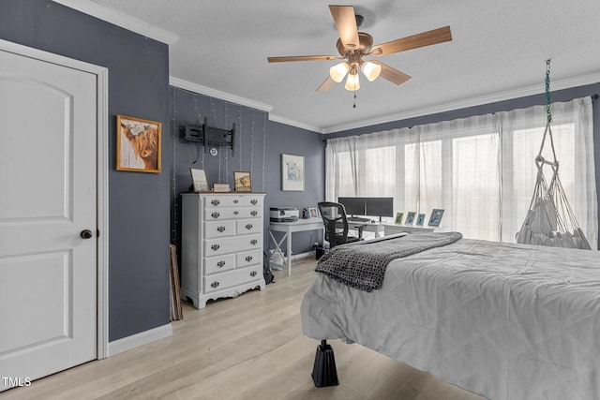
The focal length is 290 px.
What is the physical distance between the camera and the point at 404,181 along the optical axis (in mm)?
4656

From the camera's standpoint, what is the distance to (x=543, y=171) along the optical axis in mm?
3404

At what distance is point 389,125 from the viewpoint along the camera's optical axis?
15.9ft

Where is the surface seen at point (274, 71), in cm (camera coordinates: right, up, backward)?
(-27, 135, -308)

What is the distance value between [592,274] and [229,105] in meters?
3.84

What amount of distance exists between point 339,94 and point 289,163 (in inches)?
63.7

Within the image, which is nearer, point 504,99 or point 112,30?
point 112,30

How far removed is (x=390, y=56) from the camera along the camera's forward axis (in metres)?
2.75

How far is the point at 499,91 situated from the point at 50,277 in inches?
188

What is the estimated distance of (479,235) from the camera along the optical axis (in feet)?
12.7

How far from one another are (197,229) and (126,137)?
1209mm

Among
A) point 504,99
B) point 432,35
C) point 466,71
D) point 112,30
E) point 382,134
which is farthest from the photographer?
point 382,134

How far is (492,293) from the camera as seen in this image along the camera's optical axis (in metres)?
1.24

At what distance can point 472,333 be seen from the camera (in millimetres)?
1255

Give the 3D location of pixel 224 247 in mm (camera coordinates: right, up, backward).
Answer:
(-831, -527, -3234)

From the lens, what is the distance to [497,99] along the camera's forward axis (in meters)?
3.74

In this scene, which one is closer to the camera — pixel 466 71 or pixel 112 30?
pixel 112 30

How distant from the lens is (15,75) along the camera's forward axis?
69.3 inches

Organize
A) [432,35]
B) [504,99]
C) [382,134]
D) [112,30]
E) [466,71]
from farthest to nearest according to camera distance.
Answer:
[382,134] → [504,99] → [466,71] → [112,30] → [432,35]

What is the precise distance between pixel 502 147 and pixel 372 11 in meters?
2.73

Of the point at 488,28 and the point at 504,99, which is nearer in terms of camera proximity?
the point at 488,28

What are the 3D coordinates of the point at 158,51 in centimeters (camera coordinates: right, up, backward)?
(-115, 121, -240)

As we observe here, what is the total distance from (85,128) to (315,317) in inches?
78.0
